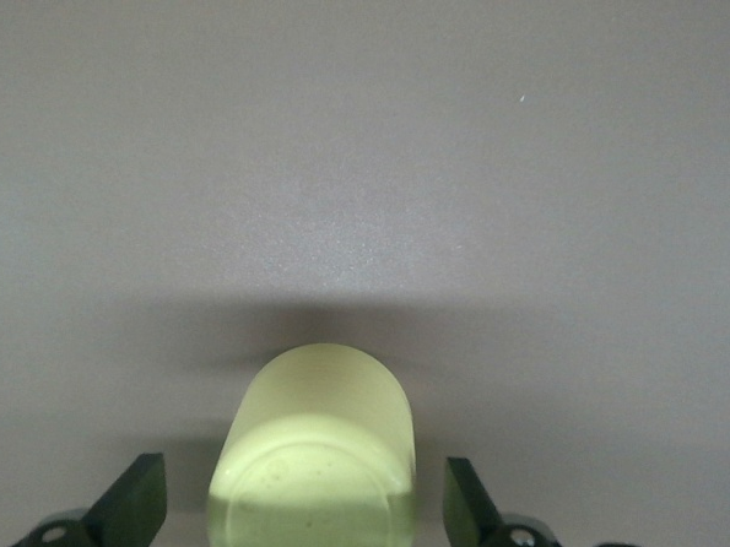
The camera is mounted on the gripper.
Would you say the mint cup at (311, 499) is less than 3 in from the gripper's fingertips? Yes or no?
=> yes
